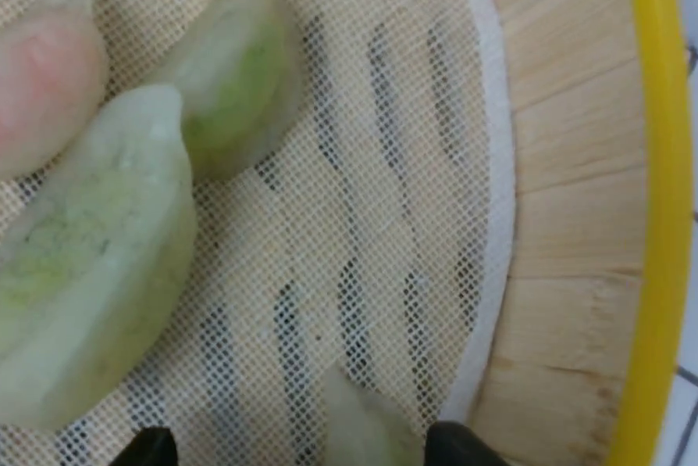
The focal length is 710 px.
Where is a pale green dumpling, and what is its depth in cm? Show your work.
Location: (50, 321)
Opposite edges: (9, 230), (150, 345)
Apparent span = sqrt((150 - 9)**2 + (345 - 230)**2) = 182 px
Physical span ~ 3.1 cm
Distance from the camera = focal length * physical span / apparent span = 710 * 3.1 / 182 = 12.1 cm
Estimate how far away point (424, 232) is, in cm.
15.0
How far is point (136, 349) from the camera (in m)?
0.12
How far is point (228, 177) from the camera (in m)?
0.14
